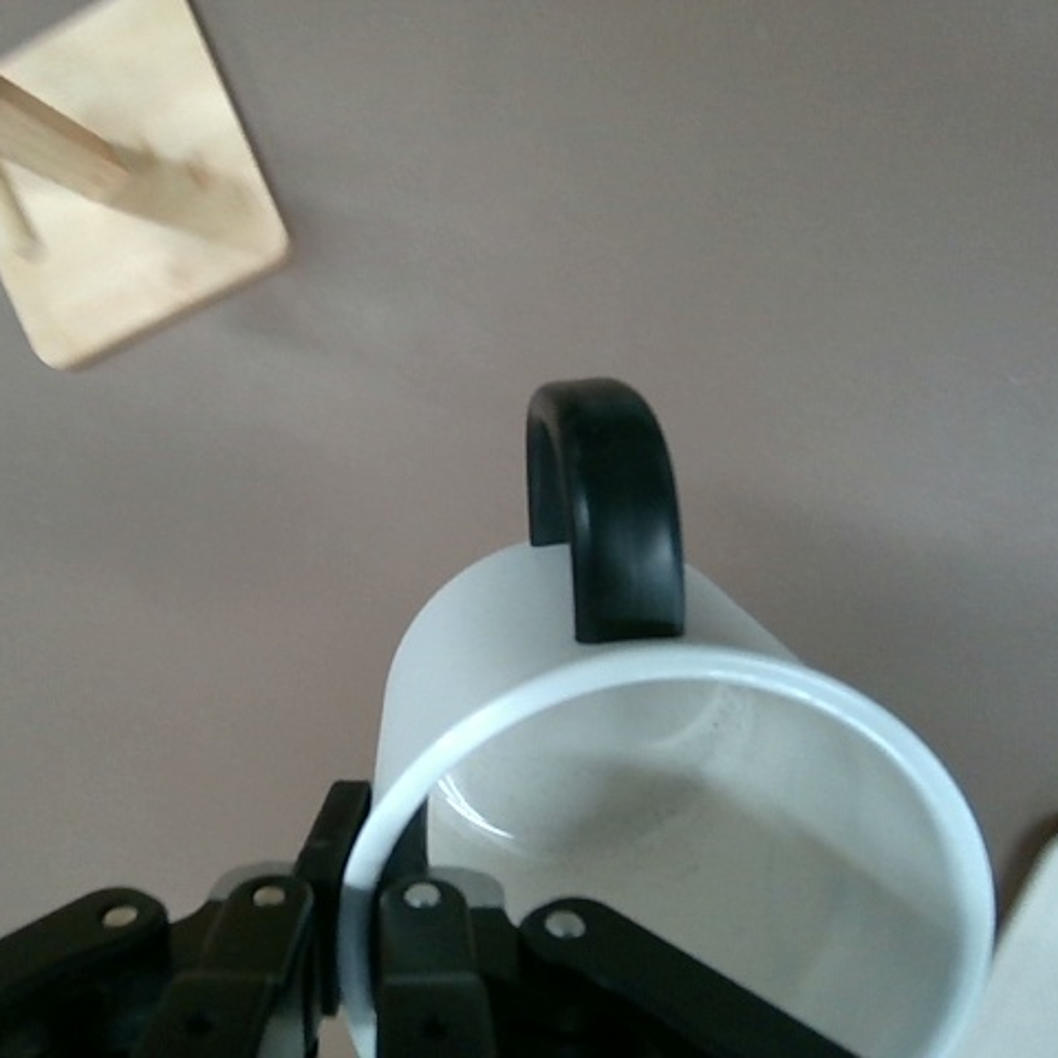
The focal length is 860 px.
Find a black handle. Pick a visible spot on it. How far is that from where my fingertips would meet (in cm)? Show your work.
Where the fingertips would meet: pixel (372, 861), depth ≈ 16.4 cm
Black handle: pixel (607, 508), depth ≈ 11.9 cm
Ahead = object depth − fingertip depth = 11.9 − 16.4 = -4.5 cm
Right of the fingertips ≈ 3.5 cm
Down from the fingertips ≈ -6.6 cm
Straight-line distance = √(ahead² + right² + down²) = √((-4.5)² + 3.5² + (-6.6)²) = 8.7 cm
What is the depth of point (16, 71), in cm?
46.2
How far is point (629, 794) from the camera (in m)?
0.20
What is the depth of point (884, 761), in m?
0.12
